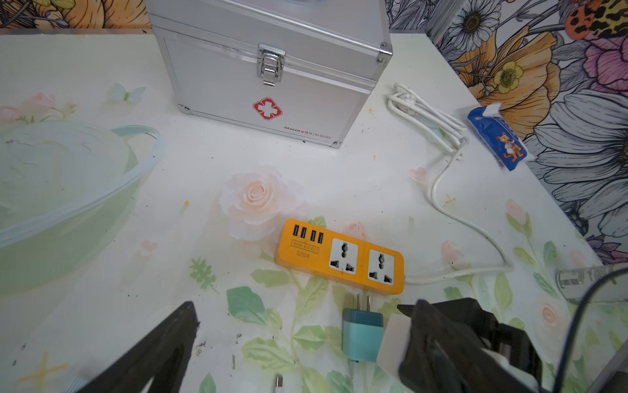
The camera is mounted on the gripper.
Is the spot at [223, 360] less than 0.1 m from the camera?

no

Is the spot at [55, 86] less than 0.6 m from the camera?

yes

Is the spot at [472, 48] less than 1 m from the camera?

yes

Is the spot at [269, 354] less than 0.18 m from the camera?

no

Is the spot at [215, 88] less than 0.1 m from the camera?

no

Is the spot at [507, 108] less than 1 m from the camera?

yes

